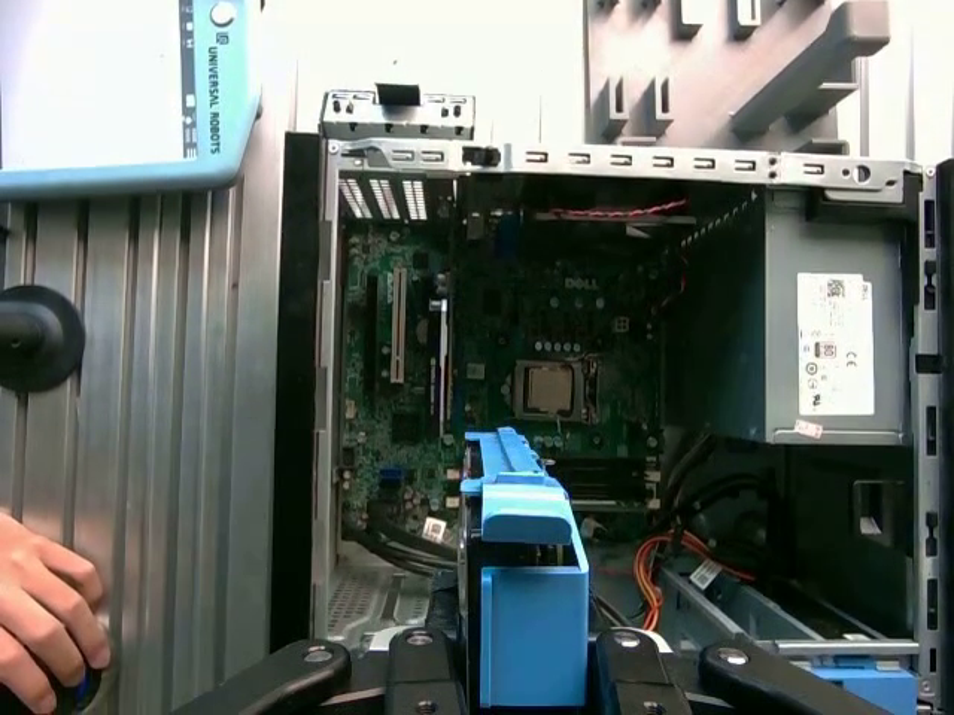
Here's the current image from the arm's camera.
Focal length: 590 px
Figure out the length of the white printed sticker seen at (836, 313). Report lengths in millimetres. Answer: 77 mm, roughly.
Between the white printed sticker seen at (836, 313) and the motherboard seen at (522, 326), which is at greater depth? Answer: Looks like the motherboard.
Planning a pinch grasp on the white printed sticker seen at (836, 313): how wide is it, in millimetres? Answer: About 41 mm.
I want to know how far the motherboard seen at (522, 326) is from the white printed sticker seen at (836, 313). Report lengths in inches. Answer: About 8 in.
